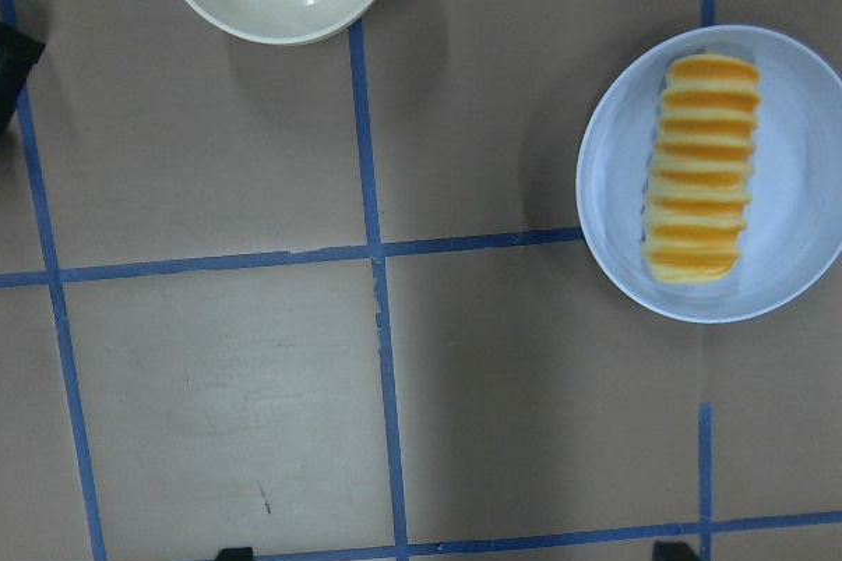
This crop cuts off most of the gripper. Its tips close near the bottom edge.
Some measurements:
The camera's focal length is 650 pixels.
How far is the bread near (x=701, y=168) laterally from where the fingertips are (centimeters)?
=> 18.5 centimeters to the right.
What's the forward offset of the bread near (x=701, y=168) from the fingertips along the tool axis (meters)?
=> 0.275 meters.
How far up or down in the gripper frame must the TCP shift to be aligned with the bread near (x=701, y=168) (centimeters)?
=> 13.2 centimeters up.
